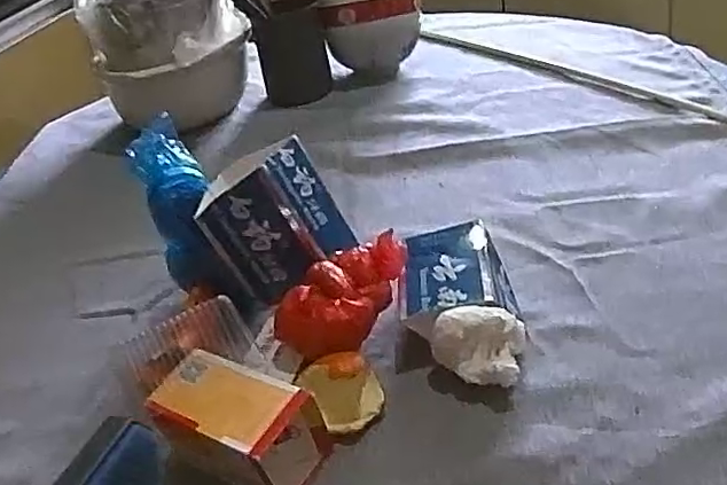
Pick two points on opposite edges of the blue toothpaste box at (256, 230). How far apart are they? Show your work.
Actual span ≈ 7.8 cm
Opposite edges: (220, 257), (322, 183)
Span in the image = √((322 − 220)² + (257 − 183)²) = 126 px
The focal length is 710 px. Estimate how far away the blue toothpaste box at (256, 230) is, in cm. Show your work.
Distance from the camera = focal length × actual span / span in the image = 710 × 7.8 / 126 = 44.0 cm
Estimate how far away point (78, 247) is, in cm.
53.8
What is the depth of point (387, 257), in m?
0.41
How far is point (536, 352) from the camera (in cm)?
40.9
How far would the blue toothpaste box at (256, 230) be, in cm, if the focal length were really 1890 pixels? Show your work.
Distance from the camera = focal length × actual span / span in the image = 1890 × 7.8 / 126 = 117.0 cm
